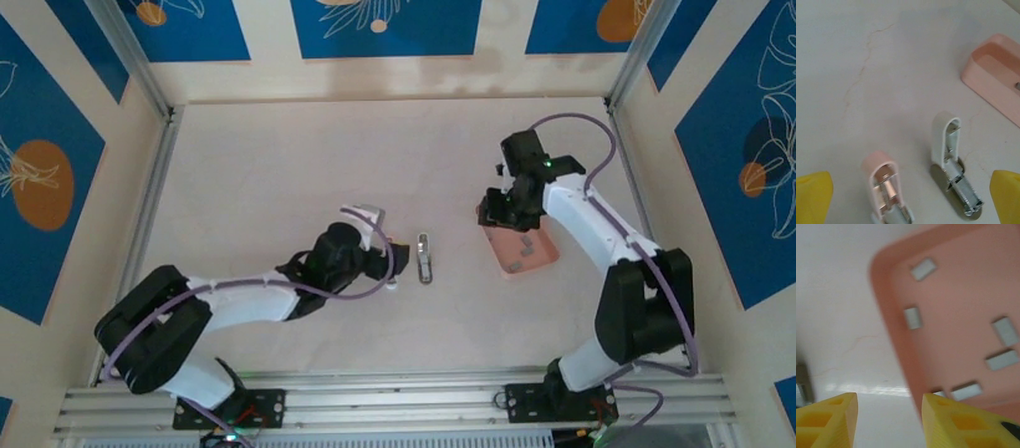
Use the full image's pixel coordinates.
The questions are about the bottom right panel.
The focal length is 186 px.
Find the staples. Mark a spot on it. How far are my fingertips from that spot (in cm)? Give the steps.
Where the fingertips would meet: at (890, 401), depth ≈ 9.4 cm
Staples: at (1006, 331), depth ≈ 16.7 cm
Ahead = object depth - fingertip depth = 16.7 - 9.4 = 7.3 cm
Right of the fingertips ≈ 10.7 cm
Down from the fingertips ≈ -3.7 cm
Straight-line distance = sqrt(ahead^2 + right^2 + down^2) = sqrt(7.3^2 + 10.7^2 + (-3.7)^2) = 13.5 cm
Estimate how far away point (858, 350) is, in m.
0.206
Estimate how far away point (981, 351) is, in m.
0.177
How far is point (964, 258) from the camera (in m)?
0.162
